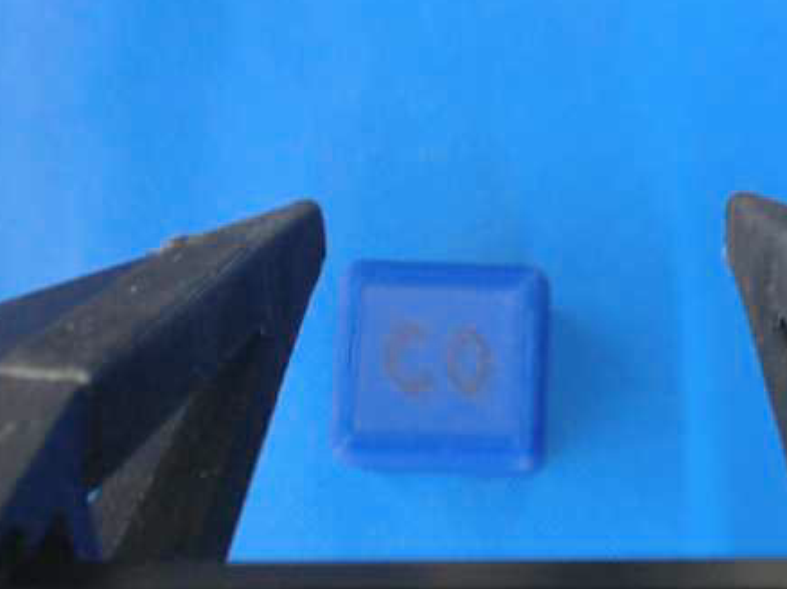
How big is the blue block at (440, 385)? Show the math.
Actual size ≈ 3.9 cm
Edges: (437, 470), (445, 263)
Size in the image = sqrt((445 - 437)^2 + (470 - 263)^2) = 207 px
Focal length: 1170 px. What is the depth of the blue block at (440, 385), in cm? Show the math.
Depth = focal length * actual size / size in the image = 1170 * 3.9 / 207 = 22.0 cm
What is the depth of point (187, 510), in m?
0.120
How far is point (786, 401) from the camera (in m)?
0.140
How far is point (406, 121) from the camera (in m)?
0.277
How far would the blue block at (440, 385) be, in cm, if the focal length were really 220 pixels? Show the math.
Depth = focal length * actual size / size in the image = 220 * 3.9 / 207 = 4.1 cm
